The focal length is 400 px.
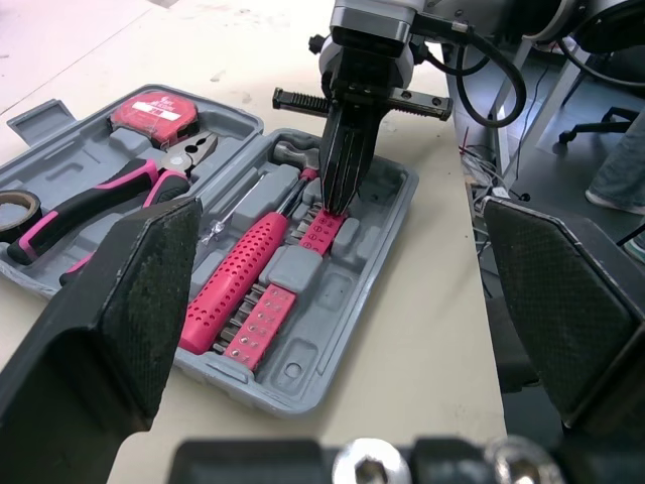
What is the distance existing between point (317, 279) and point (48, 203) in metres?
0.18

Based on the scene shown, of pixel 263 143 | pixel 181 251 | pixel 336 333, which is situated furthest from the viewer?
pixel 263 143

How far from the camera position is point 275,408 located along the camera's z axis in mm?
165

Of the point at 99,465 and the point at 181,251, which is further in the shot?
the point at 181,251

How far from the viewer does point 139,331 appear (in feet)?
0.21

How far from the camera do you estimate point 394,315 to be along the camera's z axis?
0.751 feet

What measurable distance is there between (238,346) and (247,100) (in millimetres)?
277

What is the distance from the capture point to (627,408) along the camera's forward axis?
5.8 cm

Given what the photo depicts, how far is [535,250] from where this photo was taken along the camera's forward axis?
0.08m

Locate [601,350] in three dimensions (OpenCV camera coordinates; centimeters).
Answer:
(4.4, 1.7, 6.0)

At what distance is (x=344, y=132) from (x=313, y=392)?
5.95 inches

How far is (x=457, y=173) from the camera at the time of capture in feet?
1.09

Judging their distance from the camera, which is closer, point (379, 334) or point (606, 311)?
point (606, 311)

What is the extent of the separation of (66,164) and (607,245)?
31.9cm

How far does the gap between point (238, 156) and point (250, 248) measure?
0.10 meters

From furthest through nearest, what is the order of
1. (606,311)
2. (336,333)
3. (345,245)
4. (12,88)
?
(12,88) > (345,245) > (336,333) > (606,311)

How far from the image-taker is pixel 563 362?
0.07m

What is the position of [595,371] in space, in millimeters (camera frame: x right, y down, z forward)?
(44, 21, 62)

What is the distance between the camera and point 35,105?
0.35 meters

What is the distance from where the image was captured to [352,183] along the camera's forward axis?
247 millimetres

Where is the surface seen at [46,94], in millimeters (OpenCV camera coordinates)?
(-264, -141, 369)

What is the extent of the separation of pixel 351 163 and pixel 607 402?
0.20 m

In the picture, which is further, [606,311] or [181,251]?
[181,251]
